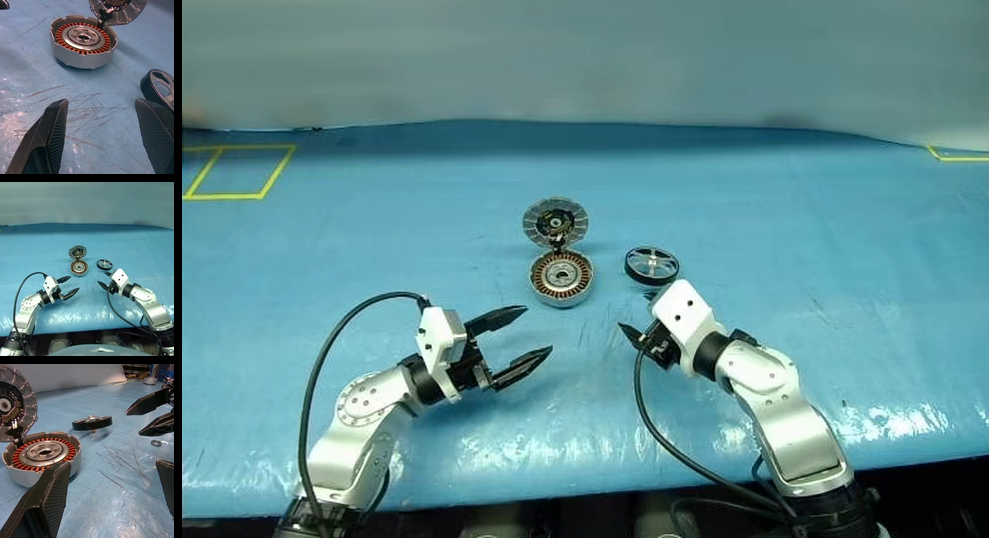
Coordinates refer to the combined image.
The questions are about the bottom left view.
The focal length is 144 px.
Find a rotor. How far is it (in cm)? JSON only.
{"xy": [92, 423], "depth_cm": 27.1}
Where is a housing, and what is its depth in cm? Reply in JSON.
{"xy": [42, 456], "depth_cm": 17.7}
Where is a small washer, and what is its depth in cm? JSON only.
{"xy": [156, 442], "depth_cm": 29.8}
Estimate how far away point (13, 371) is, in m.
0.156
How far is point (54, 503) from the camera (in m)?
0.072
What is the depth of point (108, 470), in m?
0.221
